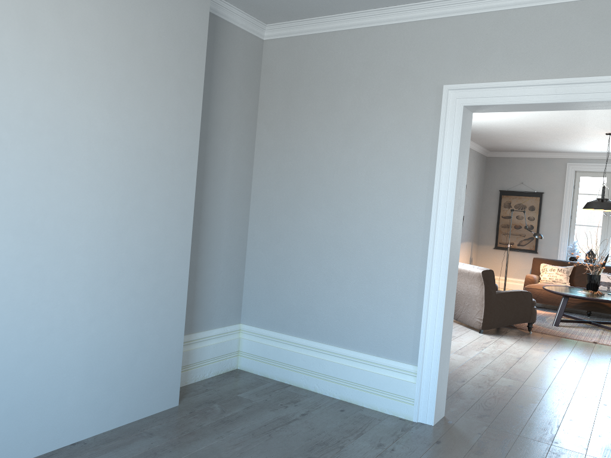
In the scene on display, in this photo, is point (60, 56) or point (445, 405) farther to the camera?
point (445, 405)

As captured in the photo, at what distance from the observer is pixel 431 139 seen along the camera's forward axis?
11.4ft

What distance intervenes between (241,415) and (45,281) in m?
1.48

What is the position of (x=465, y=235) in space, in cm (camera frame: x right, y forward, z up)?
(288, 955, -19)

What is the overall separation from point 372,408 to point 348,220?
131 centimetres

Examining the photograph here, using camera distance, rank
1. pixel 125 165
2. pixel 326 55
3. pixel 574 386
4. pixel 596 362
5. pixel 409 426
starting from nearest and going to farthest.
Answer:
pixel 125 165 < pixel 409 426 < pixel 326 55 < pixel 574 386 < pixel 596 362

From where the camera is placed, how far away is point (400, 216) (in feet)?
11.8

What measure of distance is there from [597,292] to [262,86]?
5735mm

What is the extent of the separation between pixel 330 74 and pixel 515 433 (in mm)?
2764

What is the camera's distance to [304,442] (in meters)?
3.02

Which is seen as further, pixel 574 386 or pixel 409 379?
pixel 574 386

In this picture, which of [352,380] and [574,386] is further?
[574,386]

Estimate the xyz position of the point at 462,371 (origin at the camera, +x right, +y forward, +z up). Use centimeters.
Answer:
(140, 472, -131)

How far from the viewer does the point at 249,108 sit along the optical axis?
13.7ft

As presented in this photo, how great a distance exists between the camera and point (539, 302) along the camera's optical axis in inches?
336

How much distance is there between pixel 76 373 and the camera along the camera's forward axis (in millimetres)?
2756

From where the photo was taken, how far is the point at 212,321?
4.03 metres

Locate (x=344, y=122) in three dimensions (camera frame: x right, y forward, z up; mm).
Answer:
(283, 3836, 747)

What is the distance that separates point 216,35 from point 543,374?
4.06 metres

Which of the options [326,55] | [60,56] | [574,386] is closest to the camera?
[60,56]

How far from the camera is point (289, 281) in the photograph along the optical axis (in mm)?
4069

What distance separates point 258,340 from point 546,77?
274 centimetres

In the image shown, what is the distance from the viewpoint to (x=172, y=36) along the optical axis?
10.2 ft
